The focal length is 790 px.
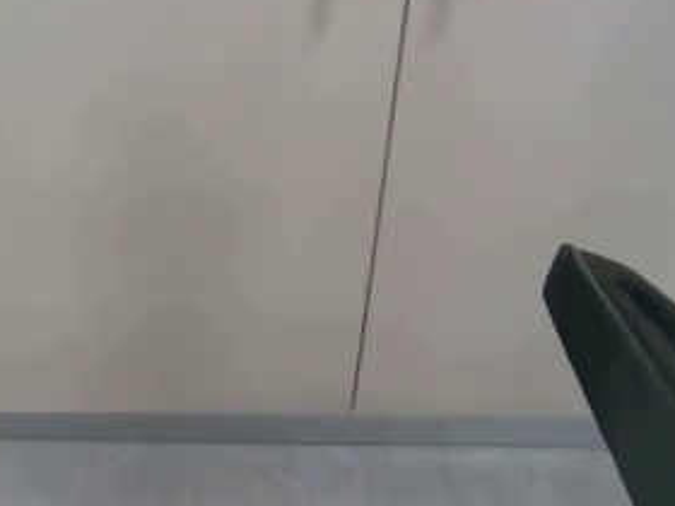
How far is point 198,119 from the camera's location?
57.0 cm

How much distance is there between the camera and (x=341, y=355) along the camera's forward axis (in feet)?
2.399

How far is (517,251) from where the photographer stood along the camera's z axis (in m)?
0.689

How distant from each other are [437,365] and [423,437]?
151 millimetres

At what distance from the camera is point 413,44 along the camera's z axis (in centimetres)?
56.2

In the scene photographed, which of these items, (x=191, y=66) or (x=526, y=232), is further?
(x=526, y=232)

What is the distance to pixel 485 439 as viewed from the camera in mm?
890

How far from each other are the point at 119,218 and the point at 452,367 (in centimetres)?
34.8

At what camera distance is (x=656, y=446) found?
11.6cm

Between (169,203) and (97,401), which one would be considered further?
(97,401)

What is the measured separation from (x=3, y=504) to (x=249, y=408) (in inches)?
10.88

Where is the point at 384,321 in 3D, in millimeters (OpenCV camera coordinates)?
(38, 61, 713)

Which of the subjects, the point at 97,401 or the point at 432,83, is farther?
the point at 97,401

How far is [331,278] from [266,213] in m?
0.089

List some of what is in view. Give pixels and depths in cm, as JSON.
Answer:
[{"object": "cabinet doors", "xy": [157, 112], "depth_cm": 56.3}]

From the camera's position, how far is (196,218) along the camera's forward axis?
62.0 cm

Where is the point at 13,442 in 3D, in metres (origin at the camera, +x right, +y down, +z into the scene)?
(-0.356, 0.207, 0.805)

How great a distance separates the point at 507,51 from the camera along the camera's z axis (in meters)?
0.576
